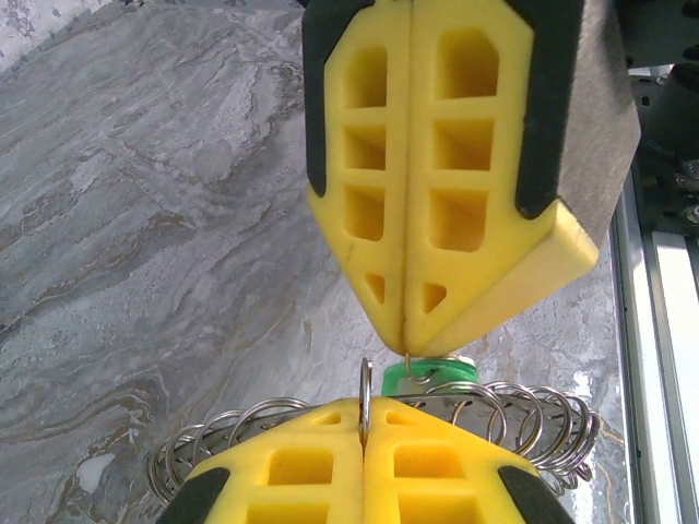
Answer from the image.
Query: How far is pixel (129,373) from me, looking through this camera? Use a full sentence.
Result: The depth of pixel (129,373) is 285 millimetres.
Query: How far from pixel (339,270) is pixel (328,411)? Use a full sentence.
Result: Going straight from pixel (328,411) to pixel (339,270) covers 240 millimetres.
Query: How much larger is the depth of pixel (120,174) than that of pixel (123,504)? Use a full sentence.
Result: From the camera, pixel (120,174) is more distant than pixel (123,504) by 173 millimetres.
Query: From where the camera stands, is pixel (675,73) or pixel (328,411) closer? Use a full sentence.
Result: In this photo, of pixel (675,73) and pixel (328,411), the one closer to the camera is pixel (328,411).
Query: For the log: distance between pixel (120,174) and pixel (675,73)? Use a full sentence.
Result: The Euclidean distance from pixel (120,174) to pixel (675,73) measures 482 millimetres.
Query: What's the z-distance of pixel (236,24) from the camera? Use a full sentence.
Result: Seen from the camera, pixel (236,24) lies at a depth of 580 millimetres.
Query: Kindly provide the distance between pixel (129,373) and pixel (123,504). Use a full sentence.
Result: In the real scene, pixel (129,373) and pixel (123,504) are separated by 80 millimetres, point to point.
